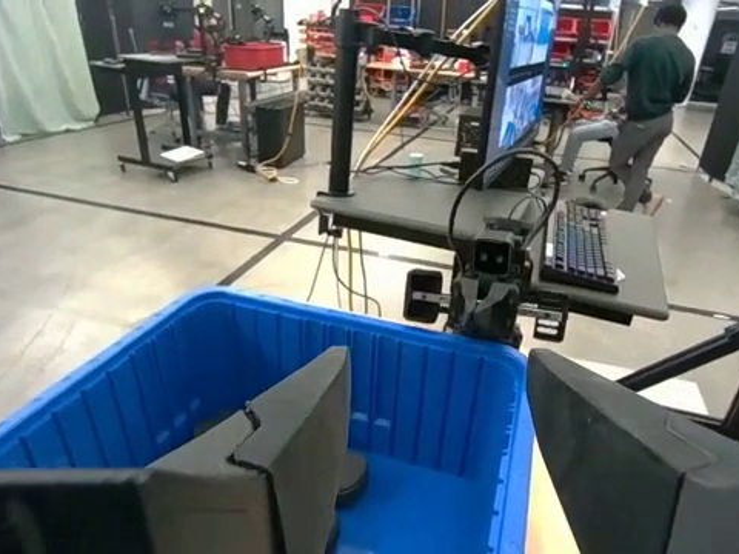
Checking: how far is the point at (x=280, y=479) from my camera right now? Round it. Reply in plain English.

6 centimeters, roughly.

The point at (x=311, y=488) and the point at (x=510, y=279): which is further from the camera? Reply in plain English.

That would be the point at (x=510, y=279).

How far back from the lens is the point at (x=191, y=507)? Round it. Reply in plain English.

I'd estimate 4 centimeters.

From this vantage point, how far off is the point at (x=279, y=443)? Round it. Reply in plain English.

It's about 6 centimeters away.

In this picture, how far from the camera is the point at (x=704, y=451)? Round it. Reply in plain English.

It's 6 centimeters away.

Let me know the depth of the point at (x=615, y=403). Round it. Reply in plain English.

About 8 centimeters from the camera.

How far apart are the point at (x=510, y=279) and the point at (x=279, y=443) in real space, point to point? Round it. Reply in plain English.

Roughly 52 centimeters in a straight line.

